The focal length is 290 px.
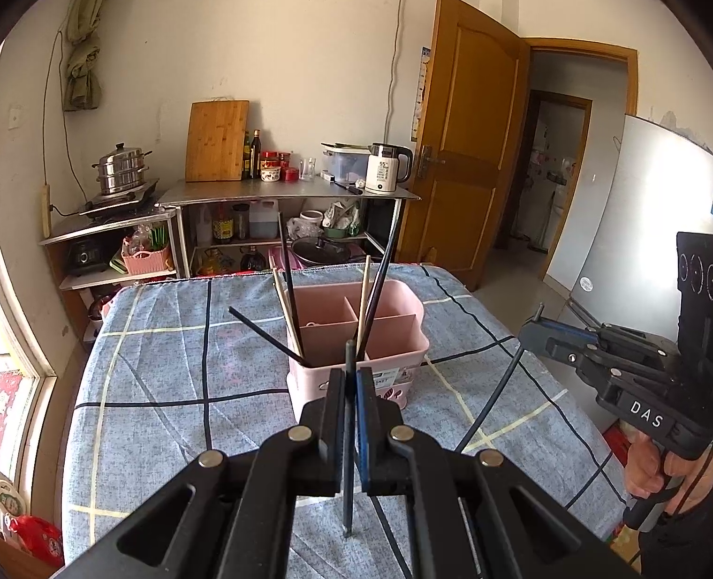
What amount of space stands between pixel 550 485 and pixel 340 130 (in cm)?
173.1

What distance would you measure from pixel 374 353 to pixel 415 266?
396 mm

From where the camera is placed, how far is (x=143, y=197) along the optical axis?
93.1cm

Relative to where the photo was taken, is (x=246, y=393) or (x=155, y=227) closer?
(x=246, y=393)

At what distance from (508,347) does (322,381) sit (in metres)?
0.383

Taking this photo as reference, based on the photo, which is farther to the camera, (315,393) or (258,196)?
(258,196)

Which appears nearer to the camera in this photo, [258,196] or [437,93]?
[258,196]

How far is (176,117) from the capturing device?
1.088 m

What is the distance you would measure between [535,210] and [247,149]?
3.560m

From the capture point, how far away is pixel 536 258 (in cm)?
323.7

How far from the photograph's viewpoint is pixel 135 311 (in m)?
0.428

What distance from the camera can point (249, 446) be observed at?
10.83 inches

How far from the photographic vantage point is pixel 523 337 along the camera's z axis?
6.27 inches

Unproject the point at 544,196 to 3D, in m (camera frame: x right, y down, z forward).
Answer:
(2.574, -1.299, 3.193)

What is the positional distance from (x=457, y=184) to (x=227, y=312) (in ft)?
4.918

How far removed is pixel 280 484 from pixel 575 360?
0.161 metres

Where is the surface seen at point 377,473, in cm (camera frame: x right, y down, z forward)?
(0.6, 5.0, 6.7)

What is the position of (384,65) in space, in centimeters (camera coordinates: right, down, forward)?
(17.5, -133.6, 133.1)

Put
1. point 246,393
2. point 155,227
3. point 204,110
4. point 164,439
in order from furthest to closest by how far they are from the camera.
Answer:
point 204,110
point 155,227
point 246,393
point 164,439

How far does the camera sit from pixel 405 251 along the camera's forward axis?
1669 millimetres

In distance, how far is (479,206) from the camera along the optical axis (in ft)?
5.587

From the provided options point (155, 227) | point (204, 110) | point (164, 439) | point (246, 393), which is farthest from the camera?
point (204, 110)

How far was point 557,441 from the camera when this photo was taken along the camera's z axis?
0.310 meters
